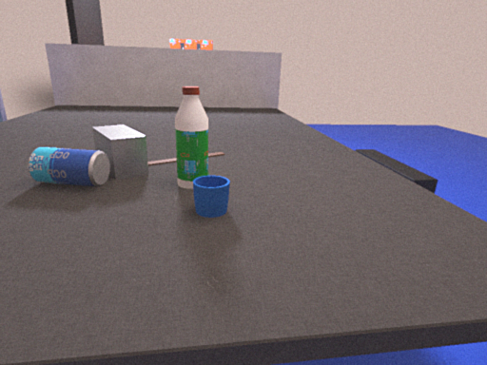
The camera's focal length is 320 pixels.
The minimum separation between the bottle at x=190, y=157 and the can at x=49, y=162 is 12.9 centimetres.
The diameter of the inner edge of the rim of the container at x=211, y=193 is 5.0 centimetres.
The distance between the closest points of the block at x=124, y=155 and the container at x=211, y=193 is 19.3 centimetres.
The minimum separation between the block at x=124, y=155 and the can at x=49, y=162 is 0.7 centimetres.
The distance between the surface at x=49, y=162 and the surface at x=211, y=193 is 31.1 centimetres.
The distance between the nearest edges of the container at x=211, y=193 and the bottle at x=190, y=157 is 7.2 centimetres.
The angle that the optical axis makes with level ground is 20 deg.
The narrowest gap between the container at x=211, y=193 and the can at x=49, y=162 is 19.6 centimetres.
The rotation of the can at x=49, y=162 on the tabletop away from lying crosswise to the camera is 7 deg.
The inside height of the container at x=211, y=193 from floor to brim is 4.1 centimetres.
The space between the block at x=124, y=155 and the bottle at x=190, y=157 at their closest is 7.8 centimetres.
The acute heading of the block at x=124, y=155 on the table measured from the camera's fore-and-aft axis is 38 deg.
